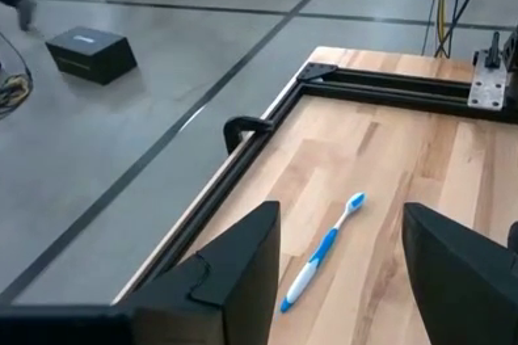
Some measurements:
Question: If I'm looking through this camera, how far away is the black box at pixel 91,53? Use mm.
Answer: 2571 millimeters

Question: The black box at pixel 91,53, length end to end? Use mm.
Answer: 608 millimeters

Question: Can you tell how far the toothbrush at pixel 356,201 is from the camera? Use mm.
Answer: 538 millimeters

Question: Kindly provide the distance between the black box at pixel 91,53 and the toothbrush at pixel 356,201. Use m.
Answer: 2.522 meters

